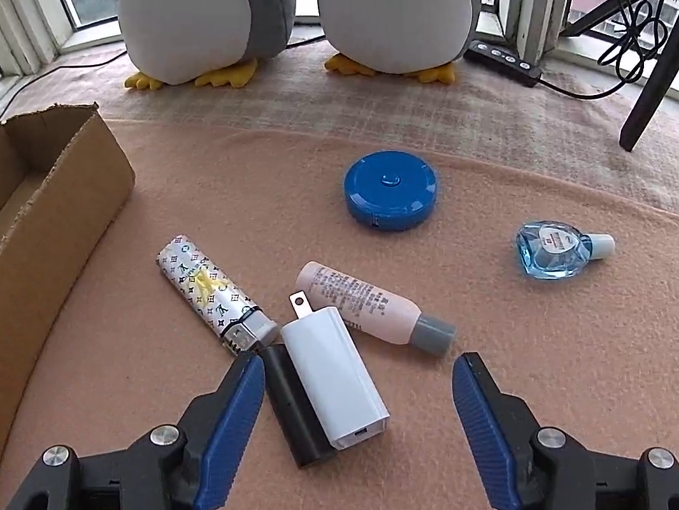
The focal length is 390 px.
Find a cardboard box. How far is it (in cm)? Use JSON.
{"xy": [59, 196], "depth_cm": 16.9}
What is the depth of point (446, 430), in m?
0.147
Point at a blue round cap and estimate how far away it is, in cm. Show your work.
Location: (392, 187)
Opposite edges: (344, 190), (436, 190)
Span in pixels = 436 - 344 = 92 px
Actual span ≈ 4.8 cm
Depth = focal length · actual span / span in pixels = 390 · 4.8 / 92 = 20.3 cm
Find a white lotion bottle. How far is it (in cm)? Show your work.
Location: (367, 308)
Opposite edges: (296, 279), (451, 342)
Span in pixels = √((451 - 296)² + (342 - 279)²) = 167 px
Actual span ≈ 7.0 cm
Depth = focal length · actual span / span in pixels = 390 · 7.0 / 167 = 16.3 cm
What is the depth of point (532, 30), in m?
0.268
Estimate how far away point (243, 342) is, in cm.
16.5
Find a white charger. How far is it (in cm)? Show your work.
Location: (339, 386)
Opposite edges: (301, 380), (358, 353)
Span in pixels = √((358 - 301)² + (380 - 353)²) = 63 px
Actual span ≈ 2.2 cm
Depth = focal length · actual span / span in pixels = 390 · 2.2 / 63 = 13.6 cm
